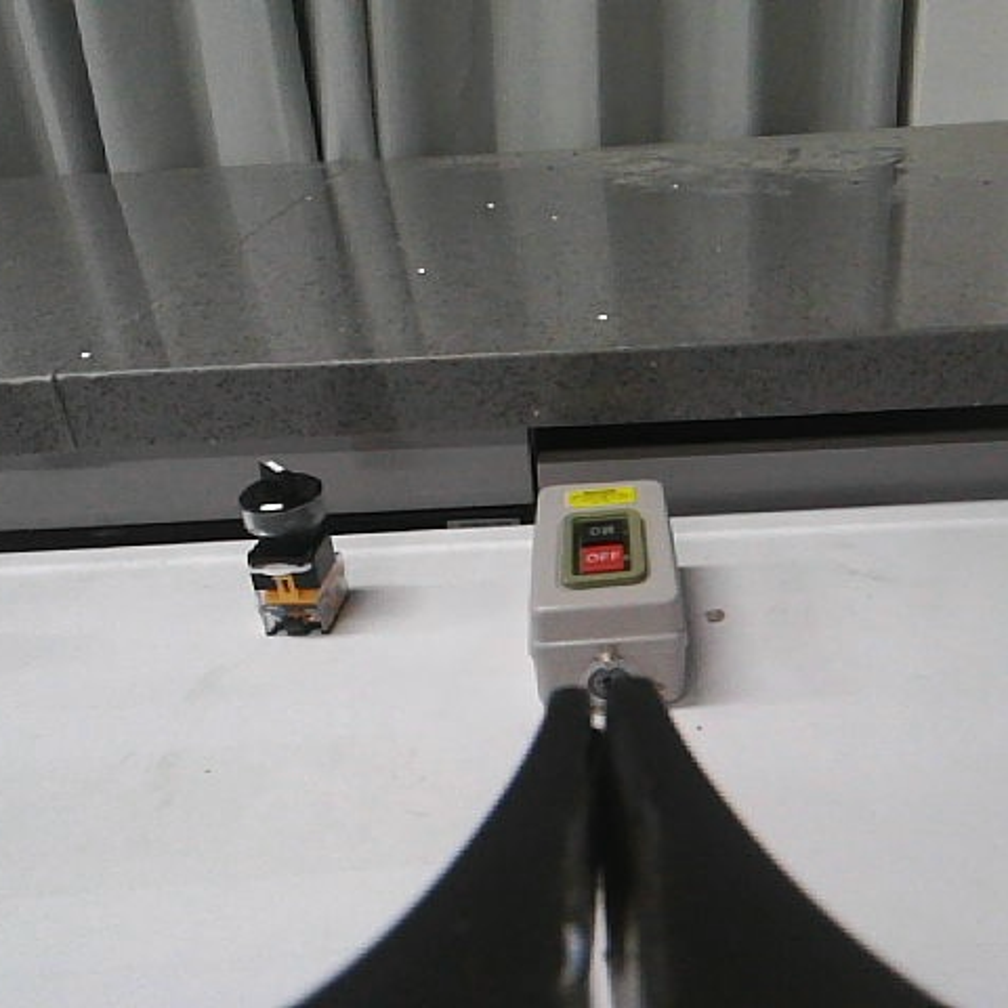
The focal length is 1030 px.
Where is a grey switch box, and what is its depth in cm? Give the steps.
Location: (610, 614)
Edge pixels: (532, 591), (681, 591)
Apparent size = 681 - 532 = 149 px
Actual size ≈ 5.6 cm
Depth = focal length × actual size / apparent size = 1030 × 5.6 / 149 = 38.7 cm
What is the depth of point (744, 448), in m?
0.522
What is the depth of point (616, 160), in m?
0.950
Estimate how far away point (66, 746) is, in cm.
39.9
